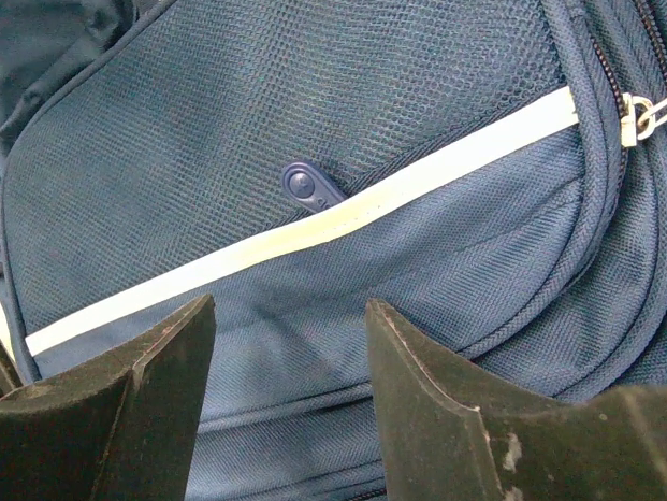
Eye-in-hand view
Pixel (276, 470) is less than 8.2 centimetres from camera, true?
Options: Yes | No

No

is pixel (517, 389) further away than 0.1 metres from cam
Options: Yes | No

No

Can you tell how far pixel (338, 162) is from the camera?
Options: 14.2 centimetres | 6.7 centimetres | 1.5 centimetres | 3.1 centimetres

14.2 centimetres

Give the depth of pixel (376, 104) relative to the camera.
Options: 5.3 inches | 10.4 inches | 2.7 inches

5.3 inches

